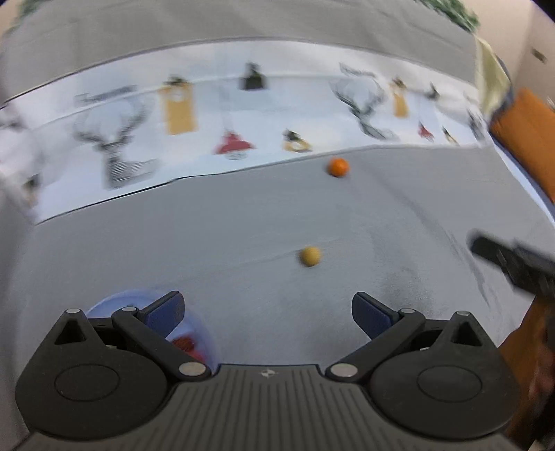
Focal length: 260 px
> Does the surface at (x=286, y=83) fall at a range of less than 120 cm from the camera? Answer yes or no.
yes
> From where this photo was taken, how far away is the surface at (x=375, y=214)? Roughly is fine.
~44 cm
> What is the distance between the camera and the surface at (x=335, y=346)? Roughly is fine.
~29 cm
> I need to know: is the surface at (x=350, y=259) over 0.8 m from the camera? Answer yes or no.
no
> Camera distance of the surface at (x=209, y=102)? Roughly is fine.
~49 cm
